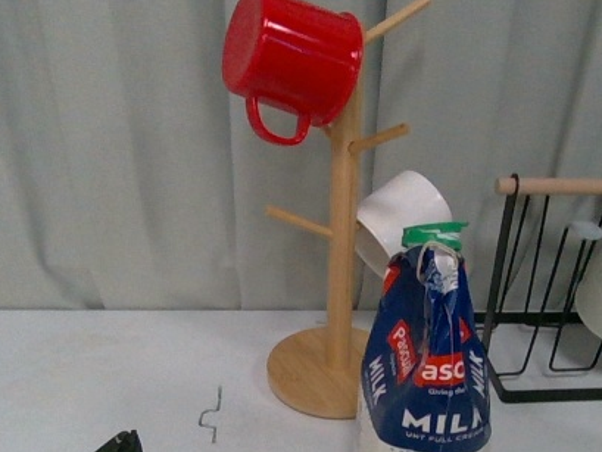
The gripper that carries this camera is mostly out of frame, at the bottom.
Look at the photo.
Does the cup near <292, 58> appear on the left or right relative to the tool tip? left
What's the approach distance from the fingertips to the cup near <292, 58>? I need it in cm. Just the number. 31.0
